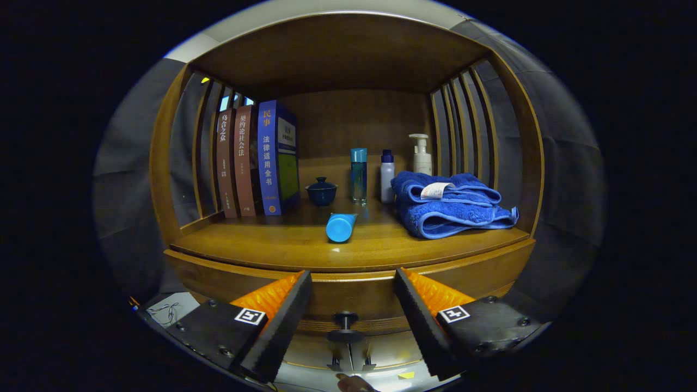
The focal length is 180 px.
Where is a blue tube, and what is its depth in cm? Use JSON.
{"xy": [341, 227], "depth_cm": 20.6}
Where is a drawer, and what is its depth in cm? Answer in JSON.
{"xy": [348, 296], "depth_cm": 13.9}
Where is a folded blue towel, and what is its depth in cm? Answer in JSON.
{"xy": [454, 208], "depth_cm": 20.0}
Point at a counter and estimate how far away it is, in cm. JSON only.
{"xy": [261, 244], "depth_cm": 20.2}
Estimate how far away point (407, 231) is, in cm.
23.8
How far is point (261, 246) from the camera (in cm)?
19.7
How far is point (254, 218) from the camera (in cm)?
31.9
